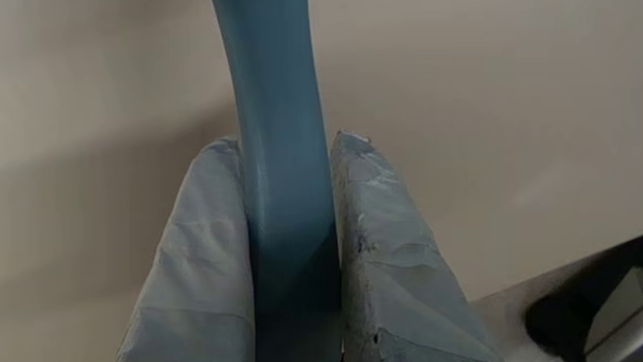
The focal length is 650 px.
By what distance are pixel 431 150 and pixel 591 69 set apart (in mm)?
85

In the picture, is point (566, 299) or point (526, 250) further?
point (566, 299)

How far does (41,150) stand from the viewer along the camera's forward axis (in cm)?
24.9

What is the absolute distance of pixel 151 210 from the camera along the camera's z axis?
275mm

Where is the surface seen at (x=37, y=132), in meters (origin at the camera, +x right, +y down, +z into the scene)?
(-0.113, -0.019, 0.246)

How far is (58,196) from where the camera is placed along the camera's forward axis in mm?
258

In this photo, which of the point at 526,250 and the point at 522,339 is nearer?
the point at 526,250

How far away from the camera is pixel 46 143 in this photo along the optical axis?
0.249 metres

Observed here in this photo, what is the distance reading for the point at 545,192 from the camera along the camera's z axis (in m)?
0.342

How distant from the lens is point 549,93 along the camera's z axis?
12.63 inches

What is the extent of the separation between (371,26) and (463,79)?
0.172ft

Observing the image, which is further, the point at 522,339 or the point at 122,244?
the point at 522,339

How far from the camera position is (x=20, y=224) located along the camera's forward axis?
257 millimetres

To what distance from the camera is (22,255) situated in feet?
0.858

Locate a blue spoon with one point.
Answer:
(266, 75)

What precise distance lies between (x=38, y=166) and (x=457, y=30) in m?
0.186

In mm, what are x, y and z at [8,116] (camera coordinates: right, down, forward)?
(-122, -25, 240)

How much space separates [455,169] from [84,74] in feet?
0.574
